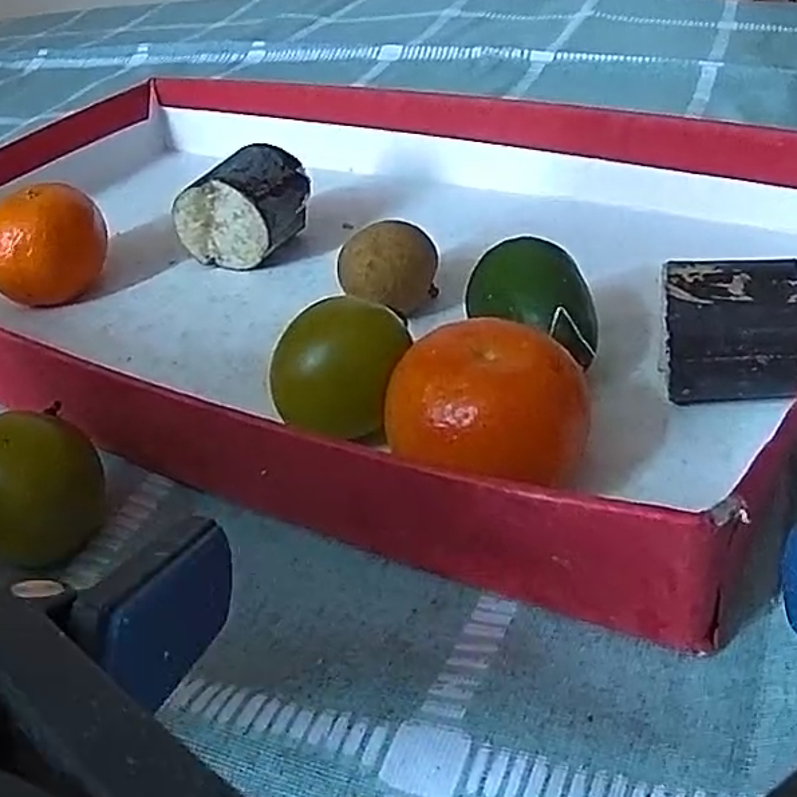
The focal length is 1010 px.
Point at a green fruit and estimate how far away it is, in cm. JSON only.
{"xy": [521, 279], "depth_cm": 25.4}
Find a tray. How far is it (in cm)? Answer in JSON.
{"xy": [552, 539], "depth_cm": 17.4}
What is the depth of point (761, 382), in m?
0.234
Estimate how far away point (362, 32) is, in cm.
61.7
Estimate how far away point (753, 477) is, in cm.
17.5
